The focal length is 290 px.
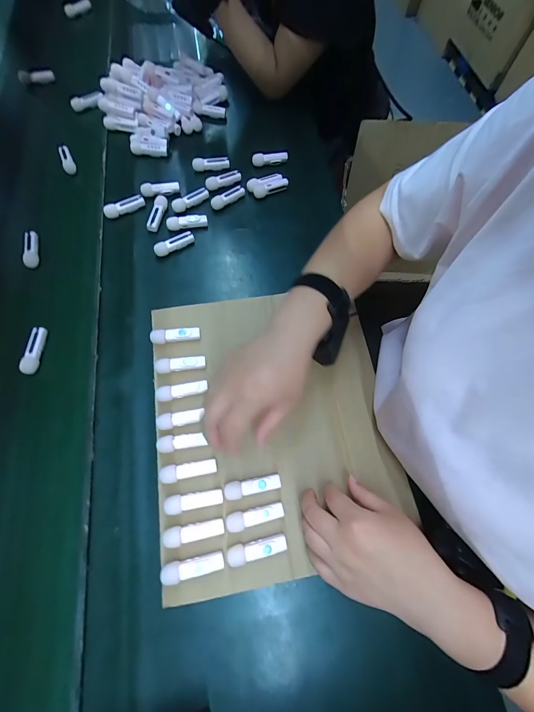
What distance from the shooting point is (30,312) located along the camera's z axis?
436 millimetres

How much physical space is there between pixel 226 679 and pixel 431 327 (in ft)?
1.30

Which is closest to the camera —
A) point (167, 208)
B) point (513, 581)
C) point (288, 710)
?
point (513, 581)

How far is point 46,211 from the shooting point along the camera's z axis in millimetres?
491

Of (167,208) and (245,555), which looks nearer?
(245,555)

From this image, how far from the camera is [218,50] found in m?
0.61

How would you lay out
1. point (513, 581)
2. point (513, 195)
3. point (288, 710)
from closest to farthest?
point (513, 195) < point (513, 581) < point (288, 710)

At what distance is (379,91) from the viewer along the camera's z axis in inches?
34.10

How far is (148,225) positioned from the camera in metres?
0.47

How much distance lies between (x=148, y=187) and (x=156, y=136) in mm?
119

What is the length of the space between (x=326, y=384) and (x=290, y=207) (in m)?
0.34

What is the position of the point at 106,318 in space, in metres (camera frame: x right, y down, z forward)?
(-0.236, -0.056, 0.431)

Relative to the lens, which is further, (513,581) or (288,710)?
(288,710)

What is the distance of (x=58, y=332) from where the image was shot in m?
0.42

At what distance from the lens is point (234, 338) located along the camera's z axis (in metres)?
0.41

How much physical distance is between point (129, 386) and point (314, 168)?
3.228 feet

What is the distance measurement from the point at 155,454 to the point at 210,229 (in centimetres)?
35.6

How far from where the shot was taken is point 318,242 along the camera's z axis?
1.686ft

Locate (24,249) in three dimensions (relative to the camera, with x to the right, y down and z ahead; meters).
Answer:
(-0.376, -0.166, 0.456)

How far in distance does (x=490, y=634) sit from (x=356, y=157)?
0.76m

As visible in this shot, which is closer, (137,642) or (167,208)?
(137,642)

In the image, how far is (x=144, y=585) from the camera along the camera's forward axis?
0.32m

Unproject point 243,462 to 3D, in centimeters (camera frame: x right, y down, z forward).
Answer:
(-2.9, 12.8, 35.5)
